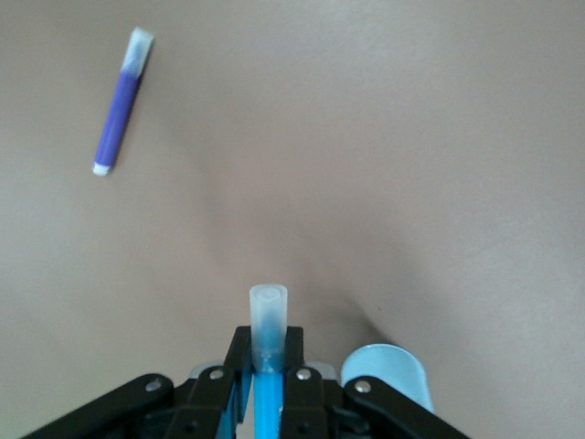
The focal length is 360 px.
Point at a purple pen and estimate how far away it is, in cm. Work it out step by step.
Position in the image: (141, 40)
Endpoints: (100, 175), (144, 30)
Span in pixels = sqrt((144 - 100)^2 + (175 - 30)^2) = 152 px
True span: about 13.6 cm
Distance from the camera = focal length * true span / span in pixels = 360 * 13.6 / 152 = 32.2 cm
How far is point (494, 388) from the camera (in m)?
0.33
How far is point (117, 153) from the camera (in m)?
0.34
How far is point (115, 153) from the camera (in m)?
0.33
